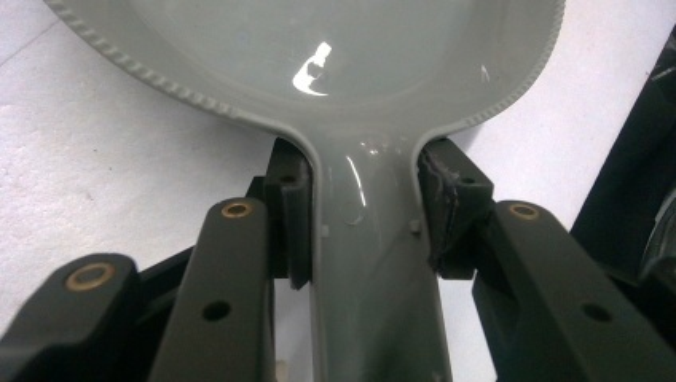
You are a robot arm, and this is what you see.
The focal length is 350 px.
Distance from camera to the handle located at (367,263): does it exceed 4 centimetres? Reply YES or NO. YES
Order the surface at (144,58) and the surface at (415,109) by distance to the camera: which is closest? the surface at (144,58)
Estimate how far from the lens the surface at (56,343) is. Use centimeters. 4.7 centimetres
Quick check: how far is the surface at (56,343) from the handle located at (367,263)? Use centimeters. 6.0 centimetres
Let me know the depth of the surface at (501,126). Use centimeters. 15.0 centimetres
